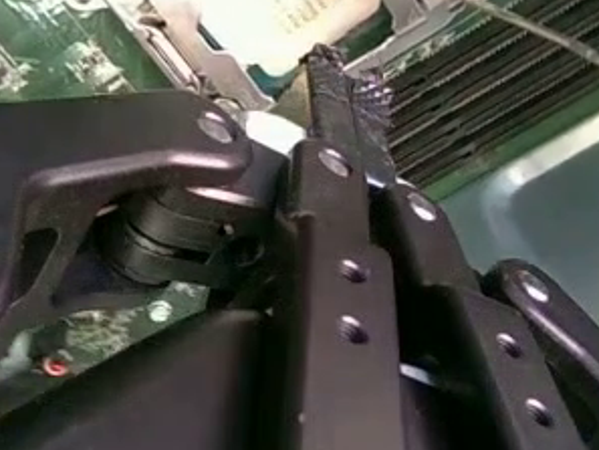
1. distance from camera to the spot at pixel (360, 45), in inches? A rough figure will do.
The spot at pixel (360, 45) sits about 9 in away.
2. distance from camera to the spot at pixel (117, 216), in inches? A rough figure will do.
The spot at pixel (117, 216) sits about 4 in away.
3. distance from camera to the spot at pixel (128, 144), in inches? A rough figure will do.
The spot at pixel (128, 144) sits about 4 in away.
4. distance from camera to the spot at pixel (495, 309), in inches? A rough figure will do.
The spot at pixel (495, 309) sits about 4 in away.
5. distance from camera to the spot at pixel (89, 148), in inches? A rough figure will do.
The spot at pixel (89, 148) sits about 4 in away.
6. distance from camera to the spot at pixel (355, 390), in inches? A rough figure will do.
The spot at pixel (355, 390) sits about 3 in away.
